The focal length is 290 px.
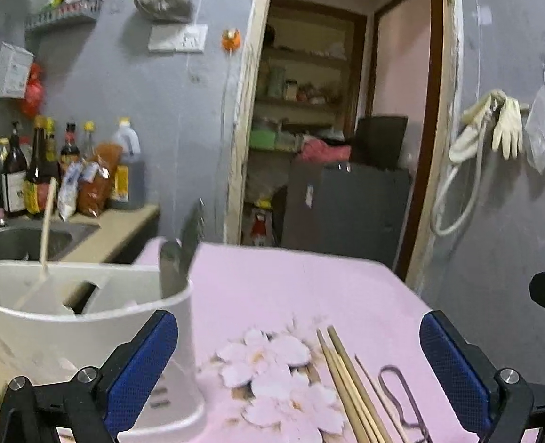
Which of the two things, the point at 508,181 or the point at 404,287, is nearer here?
the point at 404,287

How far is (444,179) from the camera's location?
87.7cm

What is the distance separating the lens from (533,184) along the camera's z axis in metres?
0.594

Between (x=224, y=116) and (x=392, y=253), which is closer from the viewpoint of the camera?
(x=224, y=116)

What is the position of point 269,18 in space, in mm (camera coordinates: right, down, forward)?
(-57, -1572, 1842)

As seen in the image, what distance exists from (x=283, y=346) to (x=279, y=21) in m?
2.301

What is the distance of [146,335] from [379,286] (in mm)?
448

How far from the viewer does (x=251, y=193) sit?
2.180 meters

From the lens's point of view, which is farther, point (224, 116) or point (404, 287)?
point (224, 116)

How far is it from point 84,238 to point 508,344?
120.0 centimetres

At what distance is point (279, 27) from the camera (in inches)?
73.82

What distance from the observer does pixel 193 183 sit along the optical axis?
0.836m

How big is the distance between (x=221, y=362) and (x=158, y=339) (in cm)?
20.8

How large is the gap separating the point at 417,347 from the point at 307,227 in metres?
1.097

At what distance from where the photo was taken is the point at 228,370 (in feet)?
0.850

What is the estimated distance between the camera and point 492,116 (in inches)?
27.20

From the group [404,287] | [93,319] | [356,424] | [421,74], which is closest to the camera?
[93,319]

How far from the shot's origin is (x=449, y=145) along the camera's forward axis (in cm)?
87.3

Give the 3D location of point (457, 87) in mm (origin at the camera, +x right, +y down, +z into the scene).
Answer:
(669, -505, 824)

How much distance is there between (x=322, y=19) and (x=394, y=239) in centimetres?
177.4

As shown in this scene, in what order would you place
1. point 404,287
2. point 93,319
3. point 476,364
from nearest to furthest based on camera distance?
point 476,364 < point 93,319 < point 404,287

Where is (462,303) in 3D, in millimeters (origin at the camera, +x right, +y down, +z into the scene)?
(703, 303, 874)

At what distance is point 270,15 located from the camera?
6.027ft
